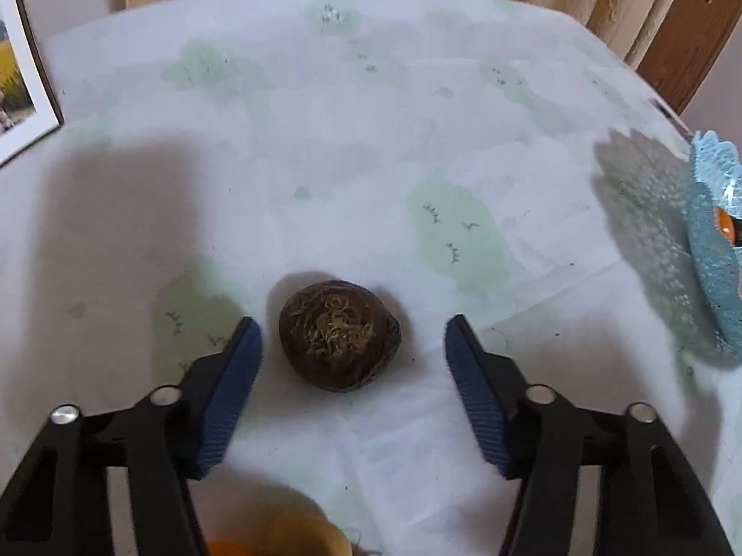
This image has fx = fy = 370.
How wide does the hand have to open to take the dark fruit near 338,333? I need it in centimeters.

4.0 centimeters

